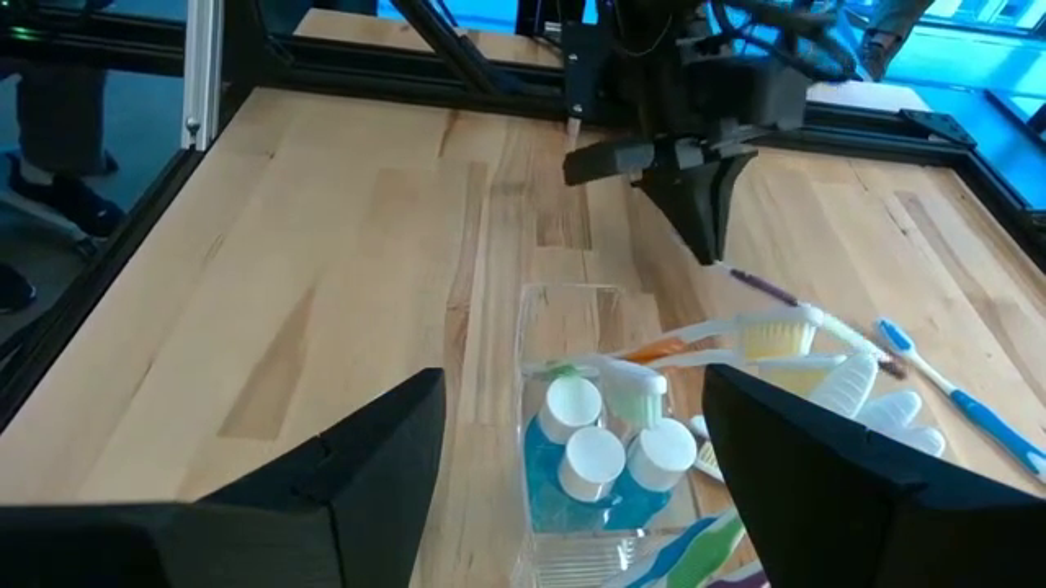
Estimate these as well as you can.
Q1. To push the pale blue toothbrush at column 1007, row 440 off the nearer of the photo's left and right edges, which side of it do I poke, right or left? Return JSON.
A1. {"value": "left"}

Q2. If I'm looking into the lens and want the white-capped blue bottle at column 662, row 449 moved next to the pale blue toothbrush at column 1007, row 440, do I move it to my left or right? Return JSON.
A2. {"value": "left"}

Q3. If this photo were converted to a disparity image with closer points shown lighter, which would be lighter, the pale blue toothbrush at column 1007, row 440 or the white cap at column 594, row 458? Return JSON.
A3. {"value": "the white cap"}

